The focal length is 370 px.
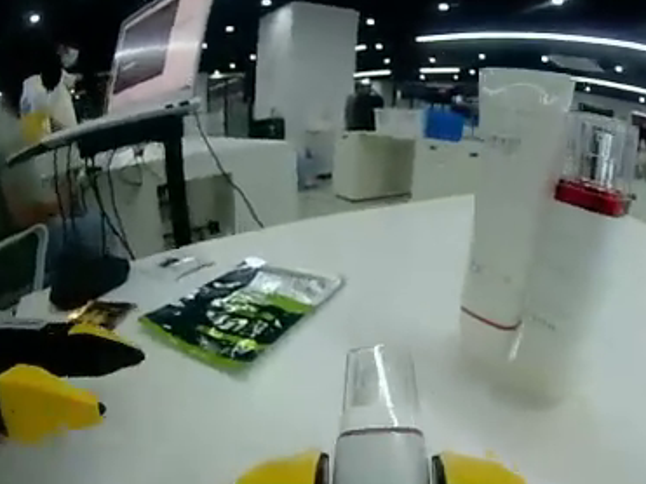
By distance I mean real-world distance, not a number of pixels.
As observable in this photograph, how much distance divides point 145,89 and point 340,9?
15.551 feet

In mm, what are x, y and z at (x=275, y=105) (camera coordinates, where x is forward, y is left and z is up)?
(4438, 631, 1736)

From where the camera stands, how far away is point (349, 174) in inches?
147.29

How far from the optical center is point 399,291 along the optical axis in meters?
0.34

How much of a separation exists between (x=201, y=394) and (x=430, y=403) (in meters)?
0.14

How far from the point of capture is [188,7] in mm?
532

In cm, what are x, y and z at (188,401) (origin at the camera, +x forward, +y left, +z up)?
(20.1, 8.6, -9.3)

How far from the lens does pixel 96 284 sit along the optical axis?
1.071ft

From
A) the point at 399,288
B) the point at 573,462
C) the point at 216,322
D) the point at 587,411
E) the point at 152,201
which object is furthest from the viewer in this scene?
the point at 152,201

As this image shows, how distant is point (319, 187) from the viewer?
438.0 centimetres

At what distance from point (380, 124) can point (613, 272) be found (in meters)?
3.29

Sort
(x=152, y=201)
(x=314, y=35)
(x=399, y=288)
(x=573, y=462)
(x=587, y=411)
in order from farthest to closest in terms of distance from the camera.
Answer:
(x=314, y=35) → (x=152, y=201) → (x=399, y=288) → (x=587, y=411) → (x=573, y=462)

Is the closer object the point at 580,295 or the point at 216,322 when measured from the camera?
the point at 580,295

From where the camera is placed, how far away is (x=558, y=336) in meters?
0.18

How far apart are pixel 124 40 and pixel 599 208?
2.993ft

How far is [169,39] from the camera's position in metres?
0.56

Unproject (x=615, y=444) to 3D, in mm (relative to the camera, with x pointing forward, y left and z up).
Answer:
(136, -164, -112)

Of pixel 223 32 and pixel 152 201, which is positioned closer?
pixel 152 201

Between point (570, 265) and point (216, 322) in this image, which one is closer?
point (570, 265)

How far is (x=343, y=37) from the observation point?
175.65 inches

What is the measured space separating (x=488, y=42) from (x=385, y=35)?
60.06 inches

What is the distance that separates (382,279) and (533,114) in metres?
0.22

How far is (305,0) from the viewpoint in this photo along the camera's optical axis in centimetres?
417.7
